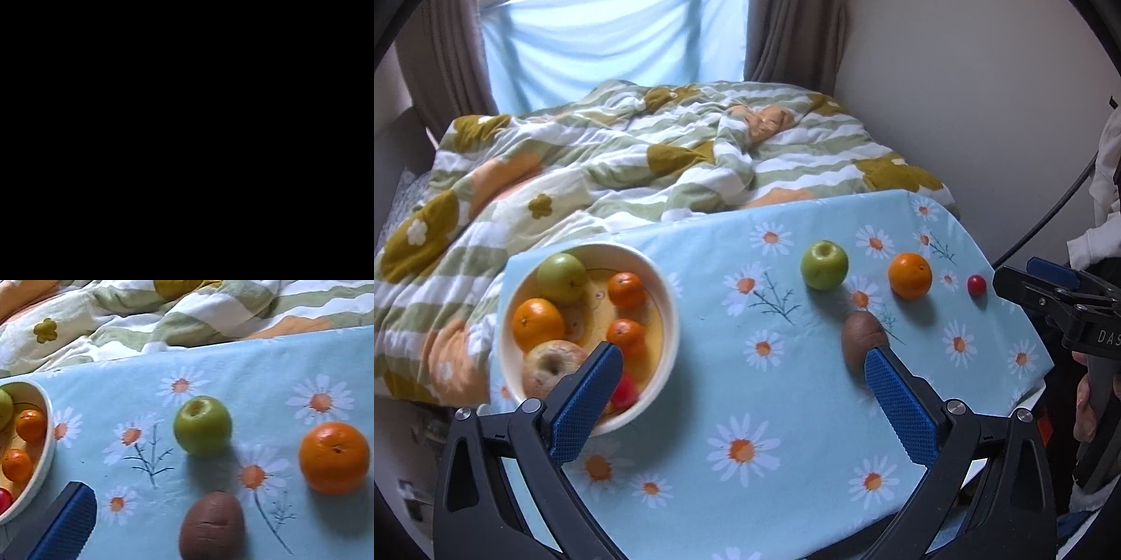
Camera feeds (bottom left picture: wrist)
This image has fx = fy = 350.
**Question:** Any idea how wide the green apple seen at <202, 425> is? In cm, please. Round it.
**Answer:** approximately 5 centimeters

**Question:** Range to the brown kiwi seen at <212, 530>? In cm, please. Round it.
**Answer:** approximately 24 centimeters

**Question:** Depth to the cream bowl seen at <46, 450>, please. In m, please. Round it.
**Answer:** approximately 0.31 meters

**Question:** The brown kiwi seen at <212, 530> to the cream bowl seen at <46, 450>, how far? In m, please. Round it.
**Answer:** approximately 0.19 meters

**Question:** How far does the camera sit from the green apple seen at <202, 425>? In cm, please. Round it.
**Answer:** approximately 28 centimeters

